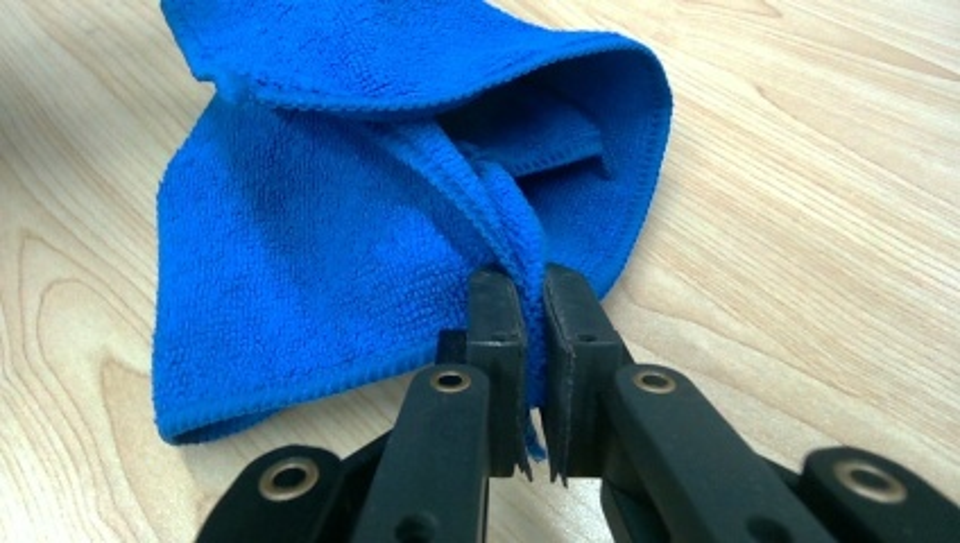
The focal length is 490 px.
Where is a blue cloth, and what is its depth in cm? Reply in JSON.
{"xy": [424, 143], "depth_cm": 9.8}
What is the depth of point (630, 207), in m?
0.142
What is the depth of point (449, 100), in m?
0.100
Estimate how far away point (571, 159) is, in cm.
14.0
